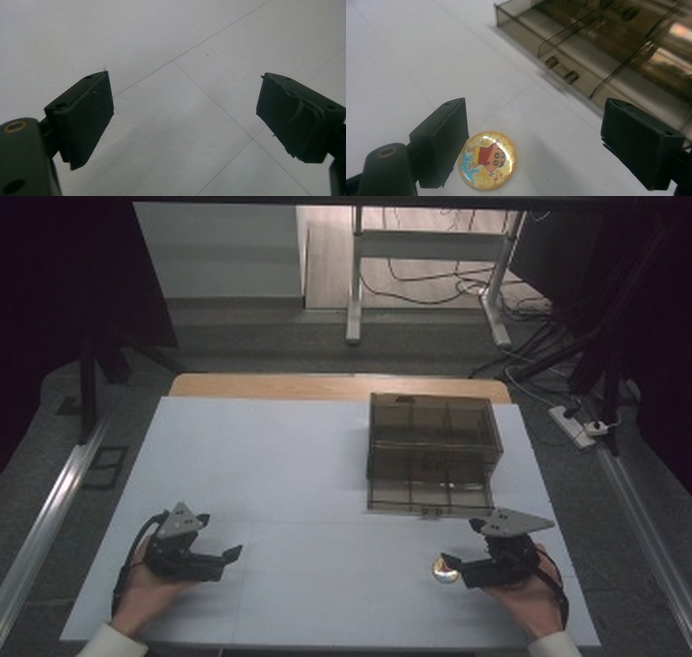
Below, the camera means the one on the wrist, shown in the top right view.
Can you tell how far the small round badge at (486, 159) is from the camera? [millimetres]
~134 millimeters
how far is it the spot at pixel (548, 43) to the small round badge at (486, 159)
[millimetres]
~118 millimeters
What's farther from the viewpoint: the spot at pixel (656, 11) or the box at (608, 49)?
the box at (608, 49)
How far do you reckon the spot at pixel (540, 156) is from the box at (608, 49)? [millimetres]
~150 millimeters
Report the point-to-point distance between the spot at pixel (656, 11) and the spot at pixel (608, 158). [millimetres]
~131 millimeters
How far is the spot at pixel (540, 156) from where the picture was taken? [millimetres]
~142 millimeters
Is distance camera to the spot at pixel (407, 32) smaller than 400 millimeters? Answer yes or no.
yes
